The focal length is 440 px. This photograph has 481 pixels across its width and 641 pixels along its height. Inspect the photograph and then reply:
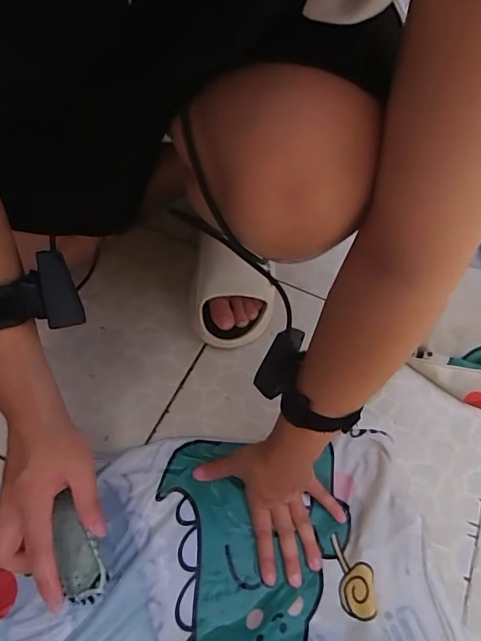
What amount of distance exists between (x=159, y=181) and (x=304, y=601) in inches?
24.20

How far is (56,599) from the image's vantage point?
0.34 m

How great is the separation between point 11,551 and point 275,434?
0.817 ft

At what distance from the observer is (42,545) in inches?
13.64

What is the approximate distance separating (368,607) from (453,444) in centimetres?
22.7

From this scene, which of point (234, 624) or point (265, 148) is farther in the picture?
point (234, 624)

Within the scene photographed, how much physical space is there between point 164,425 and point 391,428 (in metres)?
0.29

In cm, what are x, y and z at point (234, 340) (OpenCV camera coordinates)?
(-0.9, 2.9, 60.7)

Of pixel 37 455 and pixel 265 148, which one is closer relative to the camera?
pixel 265 148

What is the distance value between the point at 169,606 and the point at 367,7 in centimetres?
51.6

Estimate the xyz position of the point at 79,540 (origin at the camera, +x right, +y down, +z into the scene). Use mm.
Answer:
(-144, 198, 386)

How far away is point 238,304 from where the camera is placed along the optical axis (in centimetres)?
61.8

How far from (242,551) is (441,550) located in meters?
0.22

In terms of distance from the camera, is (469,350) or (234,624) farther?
(469,350)

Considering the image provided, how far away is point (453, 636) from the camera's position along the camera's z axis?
44.9 centimetres

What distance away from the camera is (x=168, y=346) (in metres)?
0.62

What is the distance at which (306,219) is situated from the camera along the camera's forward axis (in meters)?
0.28

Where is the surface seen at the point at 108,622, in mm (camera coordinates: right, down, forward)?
(-135, 307, 434)

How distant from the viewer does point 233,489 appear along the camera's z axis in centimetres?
51.0

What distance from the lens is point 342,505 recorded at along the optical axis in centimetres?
51.2

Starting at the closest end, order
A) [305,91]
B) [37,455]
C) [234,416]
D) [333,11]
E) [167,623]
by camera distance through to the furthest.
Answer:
[333,11], [305,91], [37,455], [167,623], [234,416]

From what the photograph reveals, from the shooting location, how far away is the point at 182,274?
681mm

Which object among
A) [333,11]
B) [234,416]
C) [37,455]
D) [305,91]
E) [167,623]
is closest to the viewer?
[333,11]
